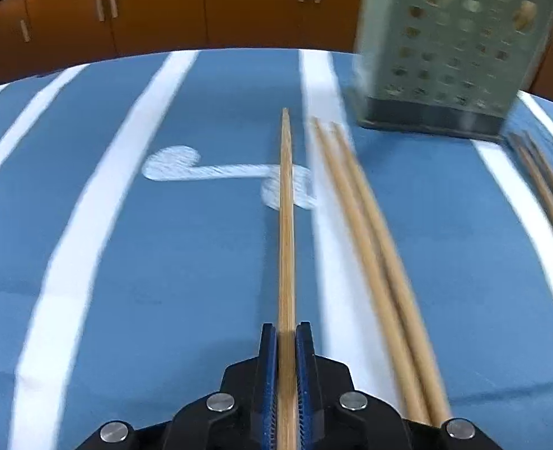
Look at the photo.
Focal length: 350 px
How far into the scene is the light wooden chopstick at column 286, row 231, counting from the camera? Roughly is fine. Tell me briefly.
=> It's about 159 millimetres away.
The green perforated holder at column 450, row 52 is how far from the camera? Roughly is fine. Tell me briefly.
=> It's 183 millimetres away.
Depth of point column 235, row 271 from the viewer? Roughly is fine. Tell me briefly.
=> Its depth is about 148 millimetres.
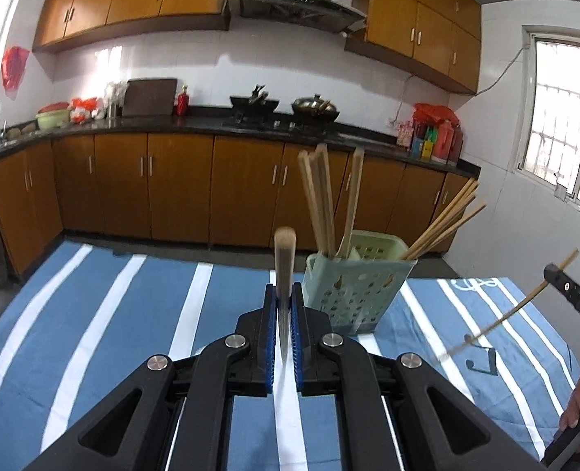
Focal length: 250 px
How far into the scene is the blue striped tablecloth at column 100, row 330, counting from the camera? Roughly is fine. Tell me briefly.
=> It's about 257 millimetres away.
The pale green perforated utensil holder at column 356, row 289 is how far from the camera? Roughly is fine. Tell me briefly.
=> It's 302 millimetres away.
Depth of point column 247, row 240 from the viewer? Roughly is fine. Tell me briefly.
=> Its depth is about 1555 millimetres.
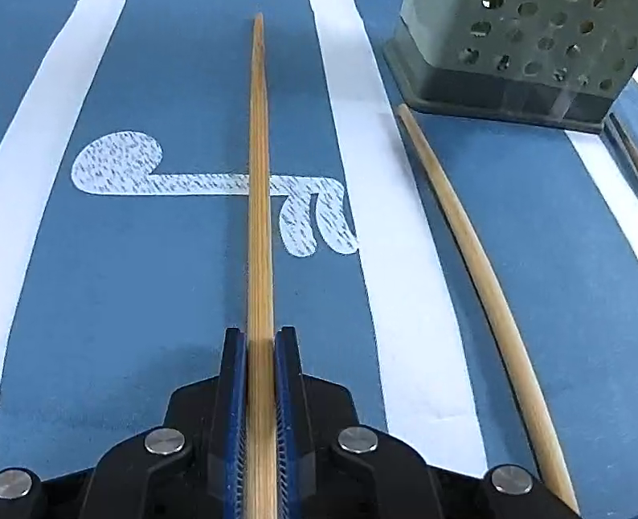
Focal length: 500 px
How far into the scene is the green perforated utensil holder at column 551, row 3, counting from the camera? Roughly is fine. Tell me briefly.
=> It's about 173 millimetres away.
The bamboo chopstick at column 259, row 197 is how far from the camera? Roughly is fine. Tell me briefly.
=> It's 159 millimetres away.
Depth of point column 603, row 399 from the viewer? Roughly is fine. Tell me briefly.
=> Its depth is about 145 millimetres.
